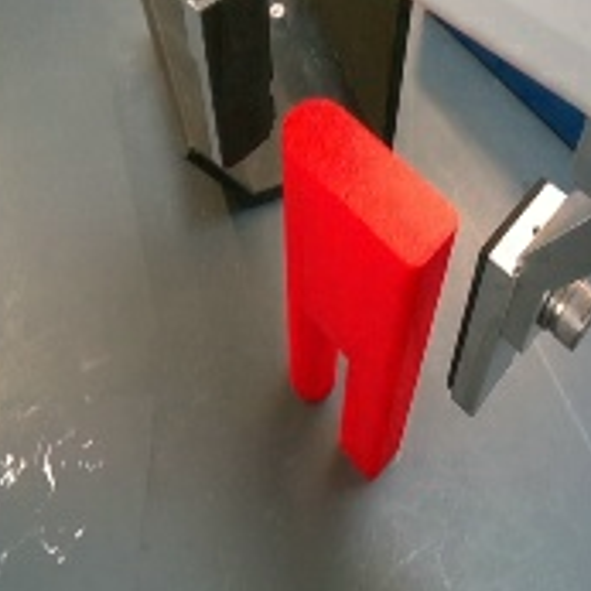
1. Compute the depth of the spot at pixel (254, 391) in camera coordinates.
22.5 centimetres
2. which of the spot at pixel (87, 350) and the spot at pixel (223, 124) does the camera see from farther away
the spot at pixel (87, 350)
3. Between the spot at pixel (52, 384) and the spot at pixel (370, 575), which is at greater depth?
the spot at pixel (52, 384)
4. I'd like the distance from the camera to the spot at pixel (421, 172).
28.1 centimetres
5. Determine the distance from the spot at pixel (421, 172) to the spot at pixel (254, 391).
12.8 centimetres
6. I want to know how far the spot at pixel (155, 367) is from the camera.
23.1 centimetres
